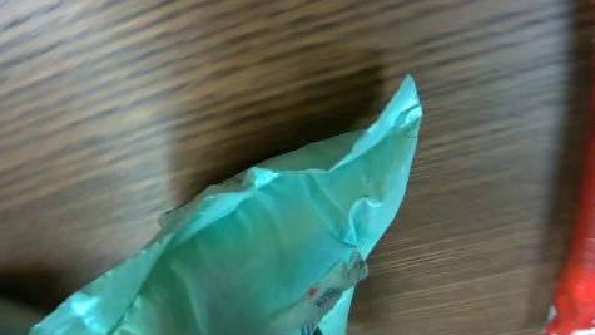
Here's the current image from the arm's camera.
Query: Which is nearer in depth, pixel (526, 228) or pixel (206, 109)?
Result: Pixel (206, 109).
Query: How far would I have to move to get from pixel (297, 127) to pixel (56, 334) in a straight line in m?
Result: 0.063m.
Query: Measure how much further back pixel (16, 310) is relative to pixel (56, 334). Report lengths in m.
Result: 0.045m.
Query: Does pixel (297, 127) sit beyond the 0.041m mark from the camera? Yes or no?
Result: Yes.
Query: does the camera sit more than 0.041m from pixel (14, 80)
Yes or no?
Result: Yes.
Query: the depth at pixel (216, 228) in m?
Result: 0.084m.
